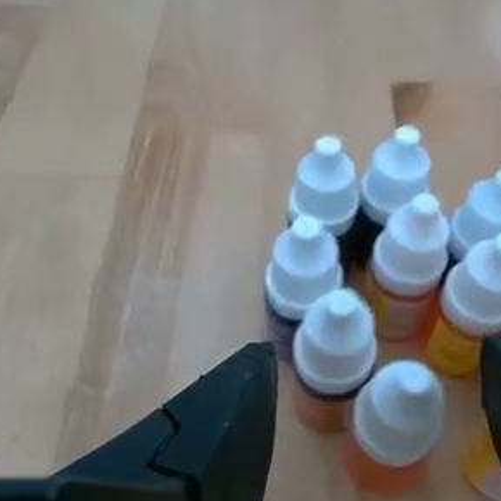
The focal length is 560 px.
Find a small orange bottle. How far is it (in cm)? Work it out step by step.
Pixel: (398, 405)
Endpoints: (352, 416), (438, 438)
Size in pixels = √((438 − 352)² + (438 − 416)²) = 89 px
Actual size ≈ 1.7 cm
Depth = focal length × actual size / size in pixels = 560 × 1.7 / 89 = 10.7 cm
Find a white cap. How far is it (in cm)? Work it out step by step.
Pixel: (398, 173)
Endpoints: (362, 204), (423, 149)
Size in pixels = √((423 − 362)² + (204 − 149)²) = 82 px
Actual size ≈ 2.0 cm
Depth = focal length × actual size / size in pixels = 560 × 2.0 / 82 = 13.7 cm
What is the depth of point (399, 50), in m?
0.229
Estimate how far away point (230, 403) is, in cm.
7.6
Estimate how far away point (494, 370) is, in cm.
9.9
